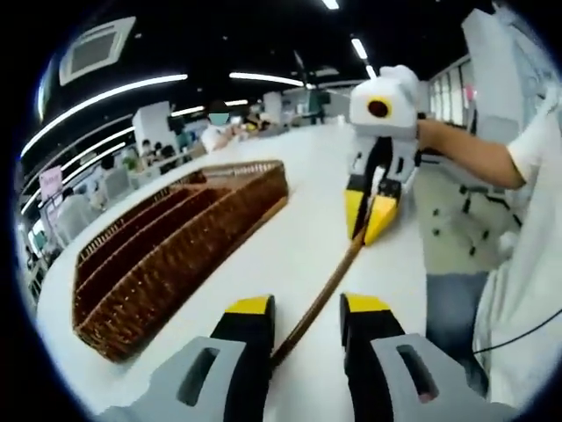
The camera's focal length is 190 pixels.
Looking through the camera, the utensil at pixel [327, 286] is about 13.3 cm away.
Relative to the tray at pixel [167, 251], pixel [234, 69] is further back by 281.3 cm.
Between pixel [417, 163] and pixel [432, 86], the one that comes first in depth is pixel [417, 163].
The camera sees pixel [410, 222] at a depth of 18.3 cm.
The image puts pixel [317, 243] at a depth of 18.1 cm.
The vector from pixel [234, 69] to the tray at pixel [167, 251] has a length of 451.2 cm.
The depth of pixel [278, 258] is 17.2 cm.
